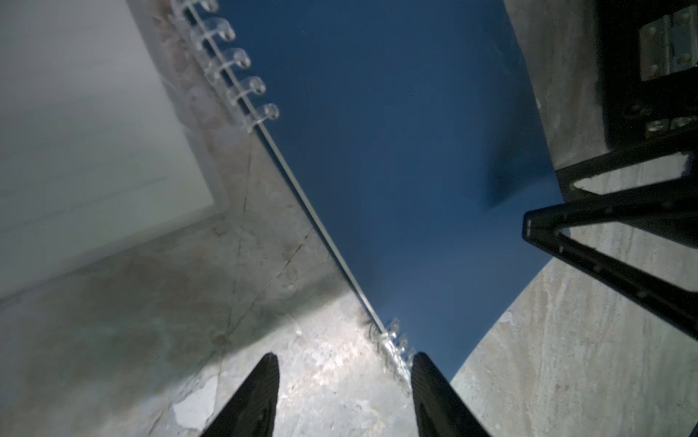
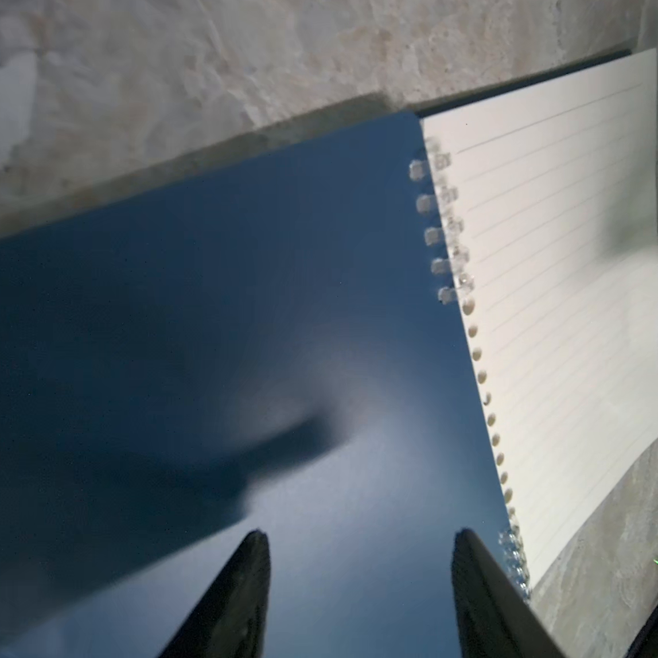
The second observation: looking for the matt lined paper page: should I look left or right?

right

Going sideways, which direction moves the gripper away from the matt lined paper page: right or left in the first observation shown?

right

